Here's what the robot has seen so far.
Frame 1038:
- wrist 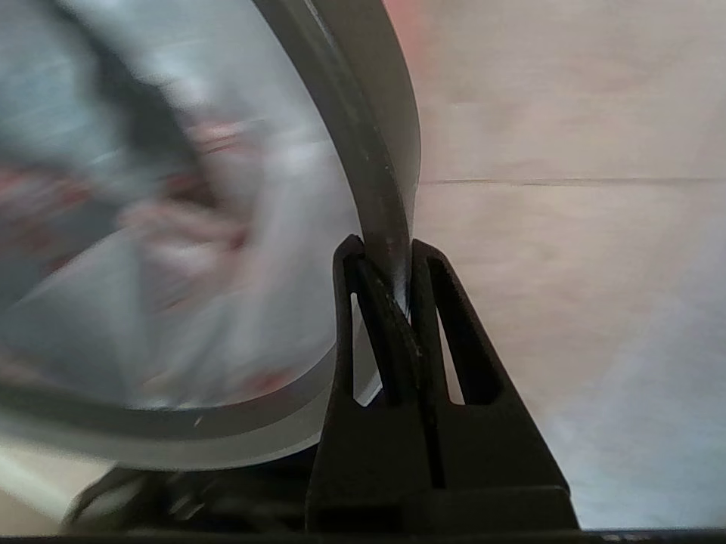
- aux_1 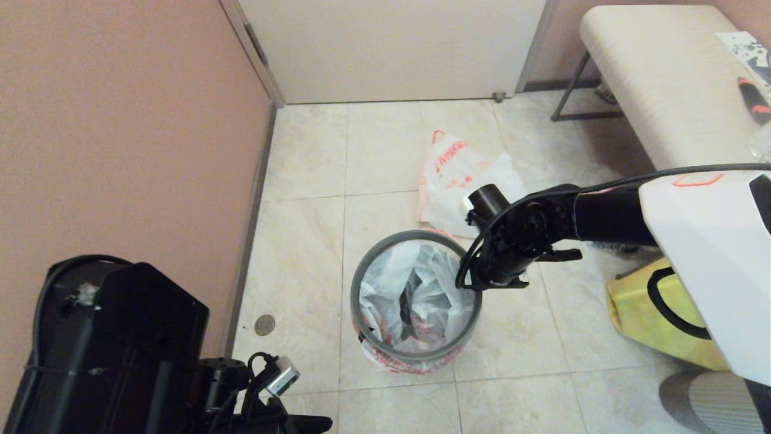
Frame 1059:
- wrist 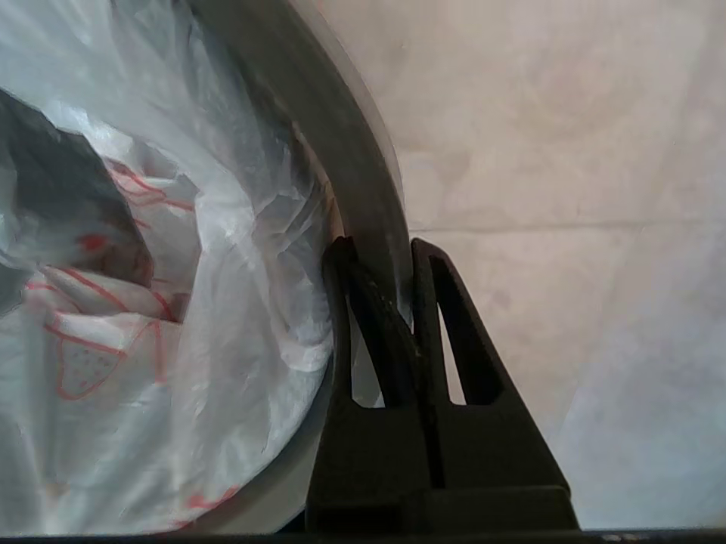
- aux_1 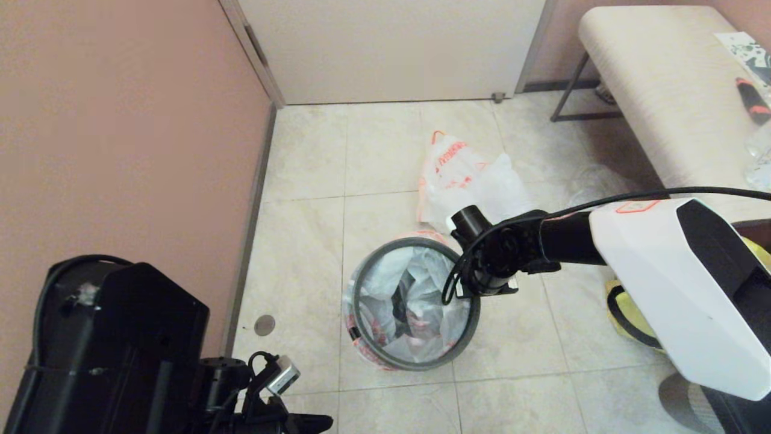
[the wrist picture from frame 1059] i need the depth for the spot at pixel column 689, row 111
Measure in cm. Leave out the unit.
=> 38
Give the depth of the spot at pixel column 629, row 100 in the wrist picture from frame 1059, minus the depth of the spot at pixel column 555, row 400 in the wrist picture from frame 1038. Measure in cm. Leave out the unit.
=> -23
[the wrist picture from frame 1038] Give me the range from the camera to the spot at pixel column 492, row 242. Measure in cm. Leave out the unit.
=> 49
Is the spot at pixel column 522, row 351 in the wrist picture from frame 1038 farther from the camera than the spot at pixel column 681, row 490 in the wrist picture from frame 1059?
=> no
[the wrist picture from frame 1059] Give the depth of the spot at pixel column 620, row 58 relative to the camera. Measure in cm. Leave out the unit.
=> 35
